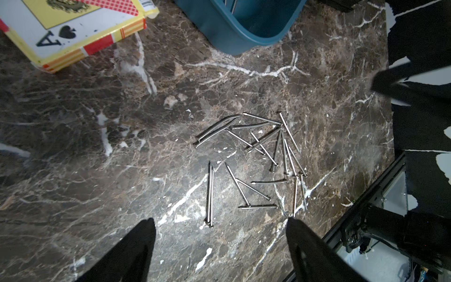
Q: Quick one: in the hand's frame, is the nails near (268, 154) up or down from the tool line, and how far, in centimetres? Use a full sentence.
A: The up/down offset of the nails near (268, 154) from the tool axis, in the gripper's own frame, is 4.6 centimetres down.
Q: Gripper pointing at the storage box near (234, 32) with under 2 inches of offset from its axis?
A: No.
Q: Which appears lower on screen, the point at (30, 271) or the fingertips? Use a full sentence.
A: The point at (30, 271) is lower in the photo.
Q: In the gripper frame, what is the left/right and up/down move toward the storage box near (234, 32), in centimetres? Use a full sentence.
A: The in-plane displacement from the gripper axis to the storage box near (234, 32) amounts to 1.2 centimetres to the right and 10.3 centimetres up.
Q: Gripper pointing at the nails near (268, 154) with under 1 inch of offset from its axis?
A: No.
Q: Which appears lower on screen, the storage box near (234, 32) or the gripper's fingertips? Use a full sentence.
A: The gripper's fingertips are lower in the photo.
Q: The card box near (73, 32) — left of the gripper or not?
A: Yes.
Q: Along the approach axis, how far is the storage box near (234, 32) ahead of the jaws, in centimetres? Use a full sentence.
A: Moving straight along its axis, the tool tip reaches the level of the storage box near (234, 32) after 11.0 centimetres.
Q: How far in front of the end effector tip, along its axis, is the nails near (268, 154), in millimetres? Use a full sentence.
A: Counting only the direction the gripper points, the nails near (268, 154) is ahead of the jaw tips by 147 millimetres.
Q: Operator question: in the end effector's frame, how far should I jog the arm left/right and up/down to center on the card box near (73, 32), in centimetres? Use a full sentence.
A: The alignment correction needed for the card box near (73, 32) in gripper coordinates is 11.7 centimetres to the left and 10.1 centimetres up.
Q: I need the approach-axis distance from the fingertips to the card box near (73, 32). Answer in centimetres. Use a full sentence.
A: Along where the gripper points, the separation between its tips and the card box near (73, 32) is 8.4 centimetres.
